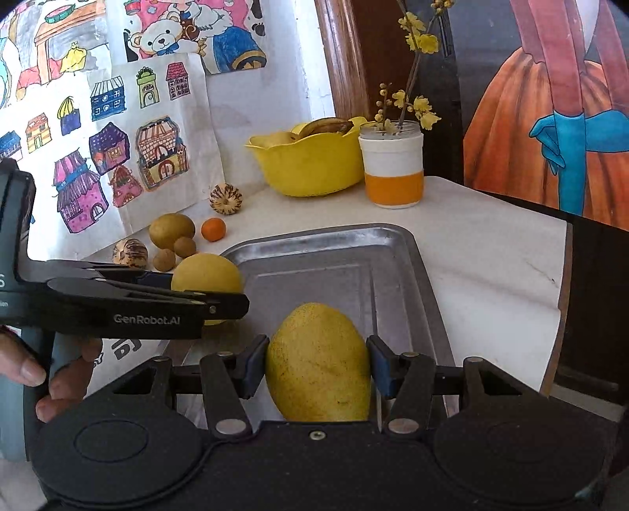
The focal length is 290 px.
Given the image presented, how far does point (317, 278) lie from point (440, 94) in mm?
562

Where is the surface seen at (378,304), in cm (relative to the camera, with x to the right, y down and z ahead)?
(4.6, 2.5, 22.0)

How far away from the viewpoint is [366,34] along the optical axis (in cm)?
40.0

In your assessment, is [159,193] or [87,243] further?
[159,193]

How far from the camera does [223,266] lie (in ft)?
0.708

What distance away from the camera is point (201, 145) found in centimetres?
41.5

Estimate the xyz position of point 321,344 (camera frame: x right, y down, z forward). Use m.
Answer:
(0.001, 0.029, 0.113)

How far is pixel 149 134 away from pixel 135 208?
0.114 m

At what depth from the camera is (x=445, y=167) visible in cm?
63.6

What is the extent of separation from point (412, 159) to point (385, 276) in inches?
6.77

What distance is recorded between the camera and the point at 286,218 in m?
0.396

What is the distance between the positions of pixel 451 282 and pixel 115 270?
26.9 centimetres

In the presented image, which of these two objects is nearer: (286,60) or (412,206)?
(412,206)

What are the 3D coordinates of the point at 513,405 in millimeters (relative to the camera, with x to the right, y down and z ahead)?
(48, 33, 55)

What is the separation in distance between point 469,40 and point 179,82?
57.4cm

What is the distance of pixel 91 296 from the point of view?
0.103m

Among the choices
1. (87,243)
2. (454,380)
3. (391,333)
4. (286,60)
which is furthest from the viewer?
(286,60)

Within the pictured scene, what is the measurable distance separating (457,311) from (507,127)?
53.2 cm

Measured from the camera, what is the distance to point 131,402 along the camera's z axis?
56 millimetres

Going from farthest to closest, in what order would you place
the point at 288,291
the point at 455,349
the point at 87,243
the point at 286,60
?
the point at 286,60
the point at 87,243
the point at 288,291
the point at 455,349

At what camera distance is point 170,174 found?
392 millimetres

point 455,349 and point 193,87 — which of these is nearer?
point 455,349

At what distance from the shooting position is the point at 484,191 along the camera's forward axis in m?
0.599
